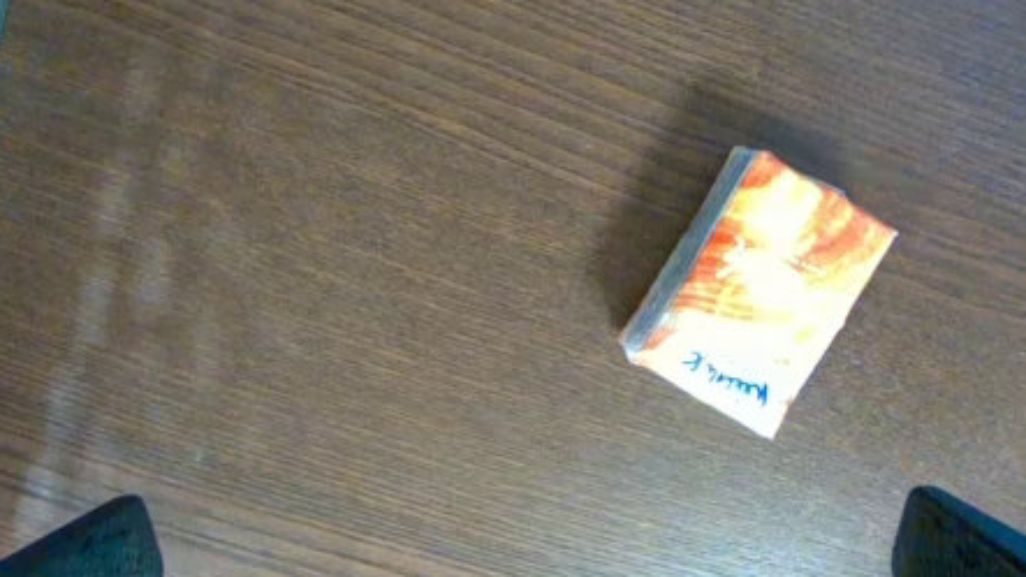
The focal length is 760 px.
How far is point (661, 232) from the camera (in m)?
0.250
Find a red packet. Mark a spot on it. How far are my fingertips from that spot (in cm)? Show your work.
Where the fingertips would meet: pixel (524, 534), depth ≈ 9.5 cm
Red packet: pixel (770, 267), depth ≈ 22.0 cm
Ahead = object depth − fingertip depth = 22.0 − 9.5 = 12.5 cm
Right of the fingertips ≈ 7.1 cm
Down from the fingertips ≈ -3.4 cm
Total distance = √(ahead² + right² + down²) = √(12.5² + 7.1² + (-3.4)²) = 14.8 cm
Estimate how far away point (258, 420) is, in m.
0.259
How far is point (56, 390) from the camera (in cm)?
25.8
